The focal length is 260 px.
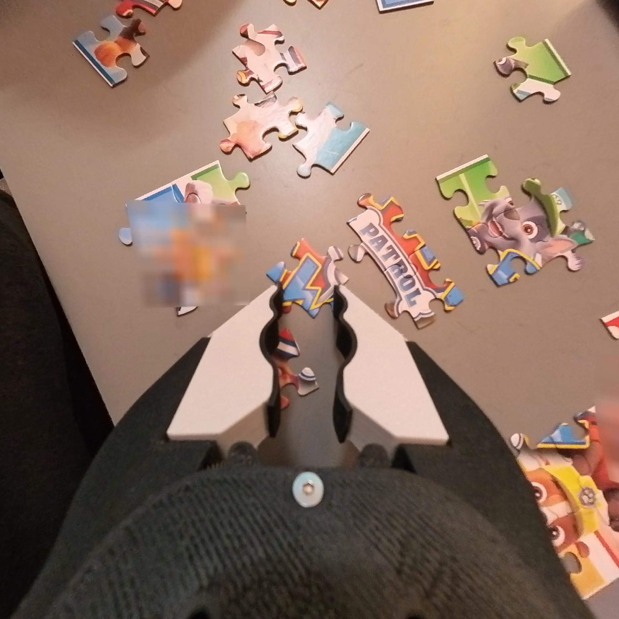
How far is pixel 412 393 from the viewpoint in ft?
0.242

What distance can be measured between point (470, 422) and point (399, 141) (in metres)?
0.171

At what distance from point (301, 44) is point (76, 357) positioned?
0.804 feet

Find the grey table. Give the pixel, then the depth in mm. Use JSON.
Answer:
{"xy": [402, 67], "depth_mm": 172}

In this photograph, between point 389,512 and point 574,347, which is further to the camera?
point 574,347

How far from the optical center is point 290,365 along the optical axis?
0.152 m

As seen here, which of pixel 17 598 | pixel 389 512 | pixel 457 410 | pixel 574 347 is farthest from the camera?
pixel 574 347

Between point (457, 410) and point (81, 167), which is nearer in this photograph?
point (457, 410)

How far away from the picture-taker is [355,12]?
17.6 cm

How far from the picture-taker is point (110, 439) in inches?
2.43

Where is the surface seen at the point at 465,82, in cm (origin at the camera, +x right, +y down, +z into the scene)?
(10.2, -15.0, 17.1)

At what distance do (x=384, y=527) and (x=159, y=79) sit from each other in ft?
0.831

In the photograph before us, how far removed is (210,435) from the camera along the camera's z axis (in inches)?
2.48

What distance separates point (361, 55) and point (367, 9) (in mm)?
35

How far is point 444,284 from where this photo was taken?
0.157m

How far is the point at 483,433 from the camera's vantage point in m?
0.064

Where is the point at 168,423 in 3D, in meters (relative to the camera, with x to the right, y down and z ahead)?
(-0.035, 0.029, 0.065)

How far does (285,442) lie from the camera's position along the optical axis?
0.484ft
